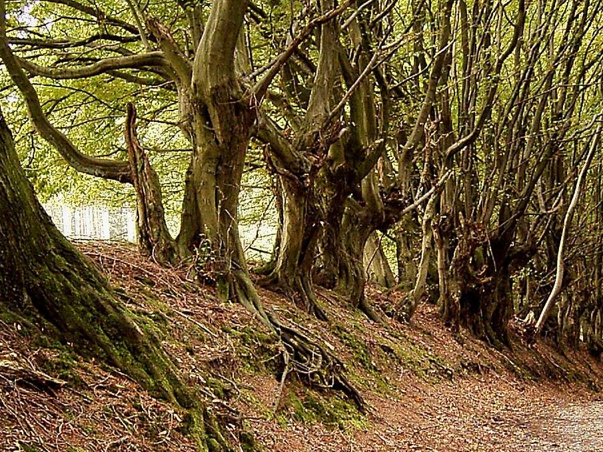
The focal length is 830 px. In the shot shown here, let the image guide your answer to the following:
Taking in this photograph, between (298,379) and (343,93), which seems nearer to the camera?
(298,379)

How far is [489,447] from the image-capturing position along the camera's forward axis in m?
9.61

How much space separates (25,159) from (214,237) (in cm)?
572

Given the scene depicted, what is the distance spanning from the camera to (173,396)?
19.5ft

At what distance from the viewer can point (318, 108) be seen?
1121cm

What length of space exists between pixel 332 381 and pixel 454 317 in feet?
27.6

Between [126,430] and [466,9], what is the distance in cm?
1147

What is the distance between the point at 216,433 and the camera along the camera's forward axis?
601cm

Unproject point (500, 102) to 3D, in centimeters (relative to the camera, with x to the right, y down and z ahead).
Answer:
(428, -262, 1797)

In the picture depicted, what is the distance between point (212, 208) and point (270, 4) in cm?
527

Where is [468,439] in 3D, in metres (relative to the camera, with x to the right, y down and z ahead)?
(2.05, 2.62, 9.87)

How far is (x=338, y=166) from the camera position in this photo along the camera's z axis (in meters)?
12.1

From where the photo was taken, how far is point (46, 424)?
15.6ft

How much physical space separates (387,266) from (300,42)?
400 inches

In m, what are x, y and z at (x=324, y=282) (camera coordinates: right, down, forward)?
(0.39, 0.92, 13.40)

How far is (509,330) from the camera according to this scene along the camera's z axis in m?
19.6

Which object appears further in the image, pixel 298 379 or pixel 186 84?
pixel 186 84

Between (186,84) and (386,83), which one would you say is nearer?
(186,84)

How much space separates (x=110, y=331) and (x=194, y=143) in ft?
13.3

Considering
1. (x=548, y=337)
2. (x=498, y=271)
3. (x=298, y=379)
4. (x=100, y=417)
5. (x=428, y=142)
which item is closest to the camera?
(x=100, y=417)

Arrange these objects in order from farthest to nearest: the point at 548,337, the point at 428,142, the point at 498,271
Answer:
the point at 548,337, the point at 498,271, the point at 428,142

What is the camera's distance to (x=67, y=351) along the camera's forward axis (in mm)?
5640

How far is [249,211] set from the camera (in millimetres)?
23650
